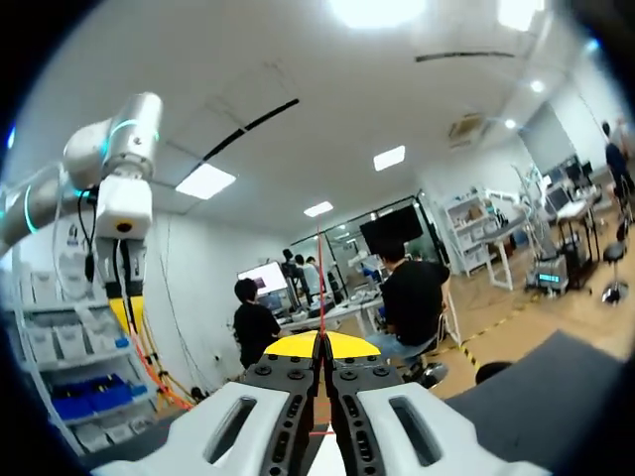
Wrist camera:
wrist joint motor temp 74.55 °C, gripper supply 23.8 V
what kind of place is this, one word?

Lab

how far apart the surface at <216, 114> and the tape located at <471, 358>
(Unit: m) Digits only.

2.99

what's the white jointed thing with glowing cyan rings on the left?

It's a robot arm.

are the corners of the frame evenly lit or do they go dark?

They go dark, with heavy black vignetting at the corners.

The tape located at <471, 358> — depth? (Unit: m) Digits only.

1.21

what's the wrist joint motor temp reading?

74.55 °C

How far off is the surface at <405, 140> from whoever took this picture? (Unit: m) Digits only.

2.93

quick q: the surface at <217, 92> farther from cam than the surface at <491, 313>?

no

